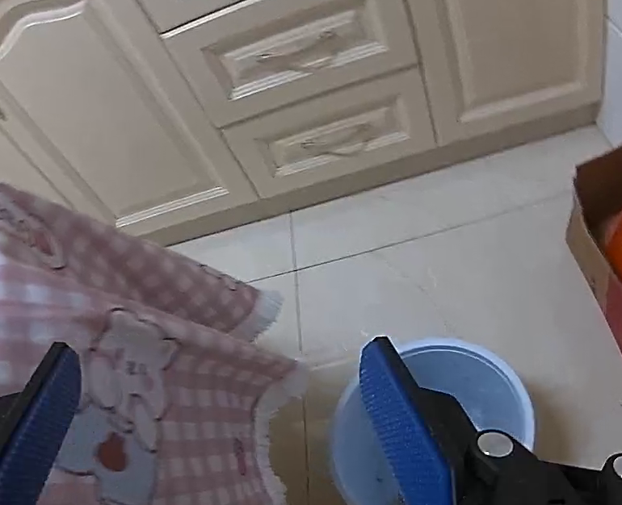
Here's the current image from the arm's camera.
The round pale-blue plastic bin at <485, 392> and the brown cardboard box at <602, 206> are 43.3 cm apart.
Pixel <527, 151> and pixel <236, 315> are 83.4 cm apart.
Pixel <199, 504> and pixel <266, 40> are 72.1 cm apart.
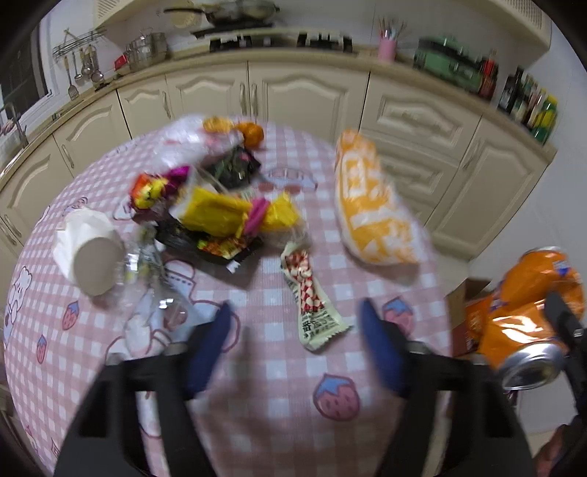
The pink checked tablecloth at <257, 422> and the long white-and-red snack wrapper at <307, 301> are 8.2 cm apart.
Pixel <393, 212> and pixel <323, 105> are 67.0 cm apart.
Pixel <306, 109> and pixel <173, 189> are 67.5 cm apart.
